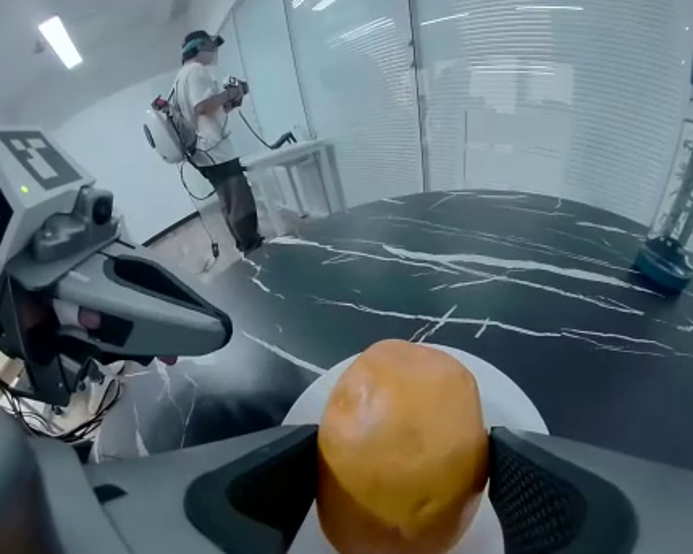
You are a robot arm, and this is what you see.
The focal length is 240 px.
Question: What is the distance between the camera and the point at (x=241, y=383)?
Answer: 18.3 centimeters.

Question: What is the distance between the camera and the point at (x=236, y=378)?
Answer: 18.8 centimeters.

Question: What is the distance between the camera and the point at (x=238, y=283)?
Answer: 31.7 centimeters.

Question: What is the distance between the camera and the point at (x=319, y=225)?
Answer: 40.5 centimeters.

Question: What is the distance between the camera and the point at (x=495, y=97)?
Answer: 76.9 centimeters.

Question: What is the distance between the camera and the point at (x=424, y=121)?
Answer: 110.1 centimeters.

